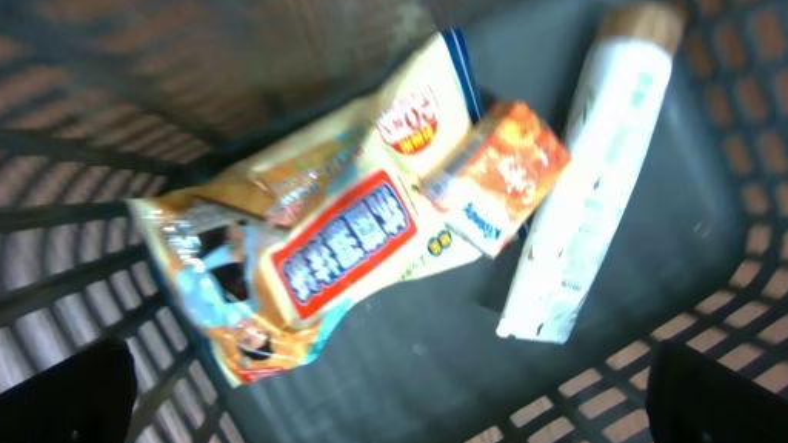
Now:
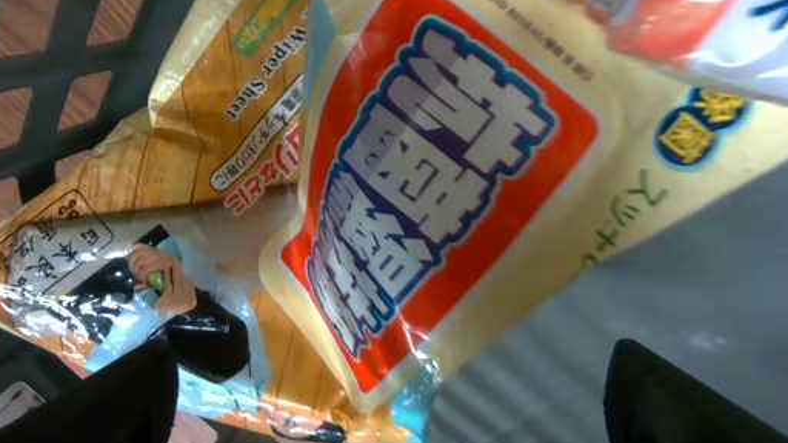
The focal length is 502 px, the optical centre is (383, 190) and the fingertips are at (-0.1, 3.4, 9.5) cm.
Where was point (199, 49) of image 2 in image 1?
[282, 160]
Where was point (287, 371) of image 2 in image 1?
[264, 307]
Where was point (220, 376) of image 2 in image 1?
[237, 298]
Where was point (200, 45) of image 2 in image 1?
[283, 158]
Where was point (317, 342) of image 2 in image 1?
[278, 297]
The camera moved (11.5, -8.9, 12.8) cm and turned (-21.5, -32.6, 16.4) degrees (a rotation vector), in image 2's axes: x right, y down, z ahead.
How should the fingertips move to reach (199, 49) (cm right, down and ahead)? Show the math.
Match in image 1: (282, 160)
Lens distortion: small
With the camera's turn undone = (282, 160) rotated by (21.5, 32.6, -16.4) degrees = (545, -63)
Parallax in x = 545 - 199 = 346 px
Pixels from centre = 545 - 383 = 162 px
Depth = (focal length * move right - pixels from centre * move ahead) / parallax = (502 * 11.5 - 162 * 12.8) / 346 = (5773 - 2073.6) / 346 = 3699.4 / 346 = 10.7 cm
Right of the camera = (x - centre x) * depth / focal length = (199 - 383) * 10.7 / 502 = -3.9 cm
Down from the camera = (y - centre y) * depth / focal length = (49 - 190) * 10.7 / 502 = -3.0 cm
Offset = (right, down, depth) - fingertips = (-3.9, -3.0, 10.7) - (-0.1, 3.4, 9.5) = (-3.8, -6.4, 1.2) cm
Would the fingertips close on that exact spot? no
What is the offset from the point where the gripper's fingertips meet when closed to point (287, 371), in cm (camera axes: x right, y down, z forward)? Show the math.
Match in image 1: (264, 307)
Lens distortion: small
With the camera's turn undone = (264, 307) rotated by (21.5, 32.6, -16.4) degrees = (569, 100)
Parallax in x = 569 - 287 = 282 px
Pixels from centre = 569 - 383 = 186 px
Depth = (focal length * move right - pixels from centre * move ahead) / parallax = (502 * 11.5 - 186 * 12.8) / 282 = (5773 - 2380.8) / 282 = 3392.2 / 282 = 12.0 cm
Right of the camera = (x - centre x) * depth / focal length = (287 - 383) * 12.0 / 502 = -2.3 cm
Down from the camera = (y - centre y) * depth / focal length = (371 - 190) * 12.0 / 502 = 4.3 cm
Offset = (right, down, depth) - fingertips = (-2.3, 4.3, 12.0) - (-0.1, 3.4, 9.5) = (-2.2, 0.9, 2.5) cm
Would the fingertips close on that exact spot? no
